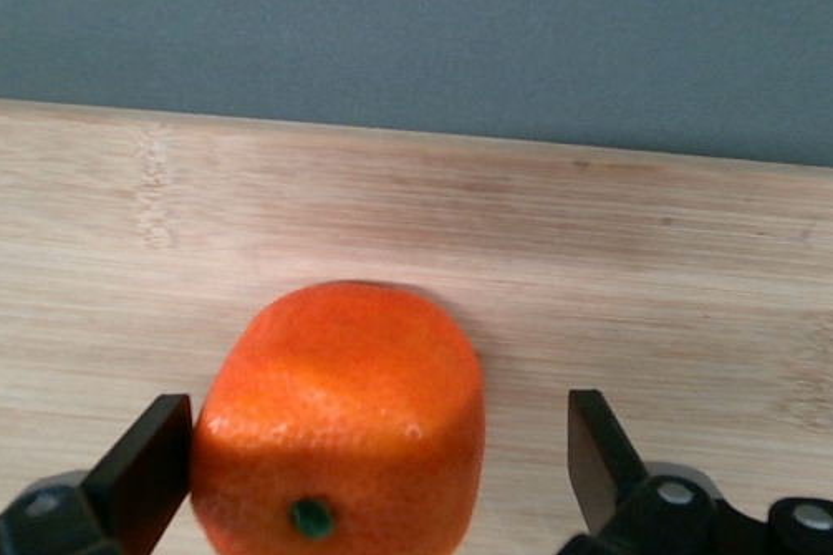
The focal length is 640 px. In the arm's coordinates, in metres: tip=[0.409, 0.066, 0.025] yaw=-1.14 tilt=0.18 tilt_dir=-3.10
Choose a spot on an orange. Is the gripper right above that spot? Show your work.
Orange: at (340, 431)
Where the gripper would land: (383, 433)
Gap right in the picture ≈ -0.004 m
Gap up in the picture ≈ 0.022 m
Picture right, in the arm's axes = (cos(yaw), sin(yaw)) = (cos(-1.14), sin(-1.14)) = (0.418, -0.909)
Picture up, in the arm's axes = (-sin(yaw), cos(yaw)) = (0.909, 0.418)
Move = gap right × picture right + gap up × picture up = -0.004 × (0.418, -0.909) + 0.022 × (0.909, 0.418) = (0.018, 0.013) m
New position = tip + move = (0.409, 0.066) + (0.018, 0.013) = (0.427, 0.079) m
Length of the move = √(0.018² + 0.013²) = 0.022 m
Lined up (within 0.02 m)? 0.022 ≥ 0.02, so no
